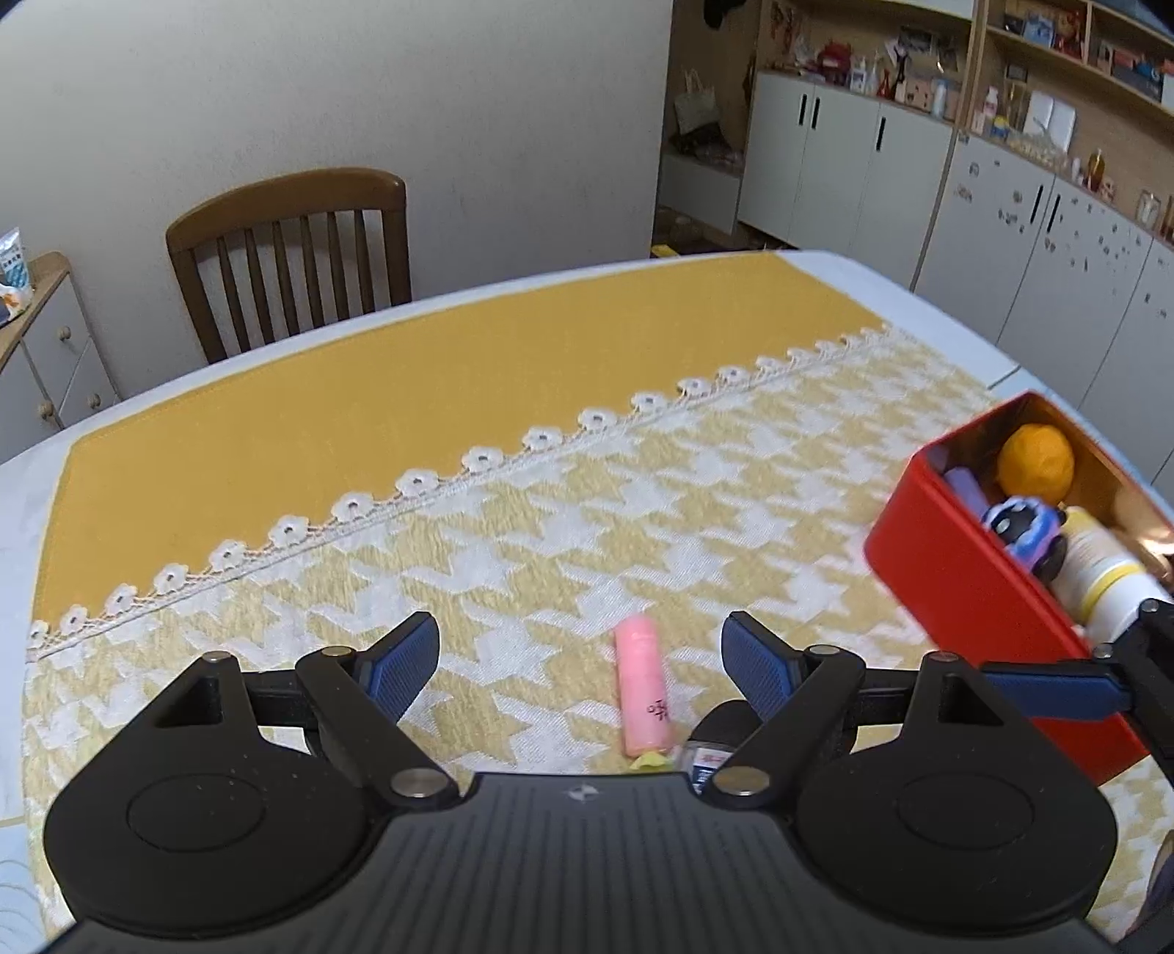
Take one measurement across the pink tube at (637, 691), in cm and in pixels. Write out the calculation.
Actual size ~ 1.8 cm
Edge pixels: (617, 694), (667, 689)
Apparent size = sqrt((667 - 617)**2 + (694 - 689)**2) = 50 px
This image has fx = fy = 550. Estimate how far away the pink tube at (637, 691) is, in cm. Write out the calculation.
Depth = focal length * actual size / apparent size = 550 * 1.8 / 50 = 19.8 cm
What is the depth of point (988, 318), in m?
1.535
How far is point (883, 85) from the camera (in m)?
1.650
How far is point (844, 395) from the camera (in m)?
0.347
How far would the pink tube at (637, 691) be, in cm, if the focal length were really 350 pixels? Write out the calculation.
Depth = focal length * actual size / apparent size = 350 * 1.8 / 50 = 12.6 cm
